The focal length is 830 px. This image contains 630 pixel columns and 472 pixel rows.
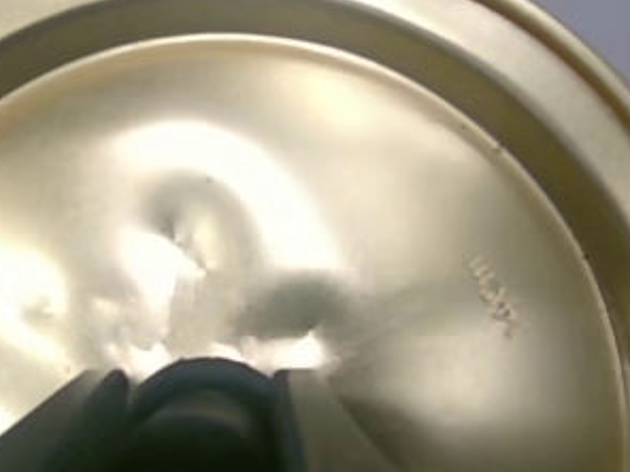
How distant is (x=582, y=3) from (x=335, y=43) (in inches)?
15.80

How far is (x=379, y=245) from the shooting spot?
0.474 ft

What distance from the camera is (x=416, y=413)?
143 mm

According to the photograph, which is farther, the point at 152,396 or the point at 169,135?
the point at 169,135

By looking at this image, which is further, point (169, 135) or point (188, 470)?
point (169, 135)

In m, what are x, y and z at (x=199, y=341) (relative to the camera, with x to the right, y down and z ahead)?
(-0.020, 0.018, 0.143)

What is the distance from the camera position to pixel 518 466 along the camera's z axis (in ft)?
0.47

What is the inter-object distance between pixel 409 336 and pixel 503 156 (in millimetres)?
35

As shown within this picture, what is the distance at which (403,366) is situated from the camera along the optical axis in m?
0.14

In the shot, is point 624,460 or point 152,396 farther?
point 624,460

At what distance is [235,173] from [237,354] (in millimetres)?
31

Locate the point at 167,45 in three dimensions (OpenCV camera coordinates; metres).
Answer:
(-0.026, -0.034, 0.145)

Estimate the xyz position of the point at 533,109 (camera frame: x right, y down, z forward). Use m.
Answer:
(0.036, -0.021, 0.137)

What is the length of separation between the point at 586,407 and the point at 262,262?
60 millimetres

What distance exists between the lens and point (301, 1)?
0.451ft

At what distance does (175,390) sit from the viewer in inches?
4.63

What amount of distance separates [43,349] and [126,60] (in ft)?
0.17

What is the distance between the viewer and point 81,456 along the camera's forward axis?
97 millimetres

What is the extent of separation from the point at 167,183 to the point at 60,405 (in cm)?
4.9

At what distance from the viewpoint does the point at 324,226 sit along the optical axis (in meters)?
0.14

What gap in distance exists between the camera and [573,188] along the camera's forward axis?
14.0cm
